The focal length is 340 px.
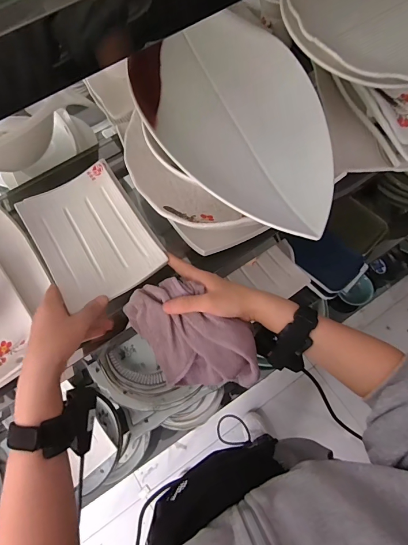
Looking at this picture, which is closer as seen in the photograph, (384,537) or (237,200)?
(384,537)

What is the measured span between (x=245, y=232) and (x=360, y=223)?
0.483 meters

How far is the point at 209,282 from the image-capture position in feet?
1.346

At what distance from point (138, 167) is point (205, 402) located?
83.9 cm

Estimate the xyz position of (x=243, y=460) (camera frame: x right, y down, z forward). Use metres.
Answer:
(0.053, 0.254, 0.456)

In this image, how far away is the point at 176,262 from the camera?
44.3cm

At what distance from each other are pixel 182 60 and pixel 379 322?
1.335 metres

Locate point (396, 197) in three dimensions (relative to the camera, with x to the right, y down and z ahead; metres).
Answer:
(0.514, -0.201, 0.903)

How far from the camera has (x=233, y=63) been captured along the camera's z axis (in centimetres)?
49.2

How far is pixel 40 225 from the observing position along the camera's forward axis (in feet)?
1.676

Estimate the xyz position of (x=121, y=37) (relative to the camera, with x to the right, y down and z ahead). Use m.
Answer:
(-0.141, -0.399, 0.575)

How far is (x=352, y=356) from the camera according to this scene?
1.256 ft

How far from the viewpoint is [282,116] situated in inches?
17.57

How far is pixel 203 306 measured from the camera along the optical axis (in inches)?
15.46

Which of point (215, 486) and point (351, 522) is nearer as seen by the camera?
point (351, 522)

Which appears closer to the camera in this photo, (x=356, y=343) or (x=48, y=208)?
(x=356, y=343)

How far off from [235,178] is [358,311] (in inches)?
49.46

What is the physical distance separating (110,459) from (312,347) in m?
0.515

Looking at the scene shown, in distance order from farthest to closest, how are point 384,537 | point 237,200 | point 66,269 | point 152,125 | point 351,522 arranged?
point 66,269
point 152,125
point 237,200
point 351,522
point 384,537

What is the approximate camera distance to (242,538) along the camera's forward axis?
0.263m

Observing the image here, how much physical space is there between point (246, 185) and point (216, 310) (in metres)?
0.150

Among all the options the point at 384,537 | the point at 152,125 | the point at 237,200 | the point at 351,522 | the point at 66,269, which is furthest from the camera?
the point at 66,269

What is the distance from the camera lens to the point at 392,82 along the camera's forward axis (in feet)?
1.457
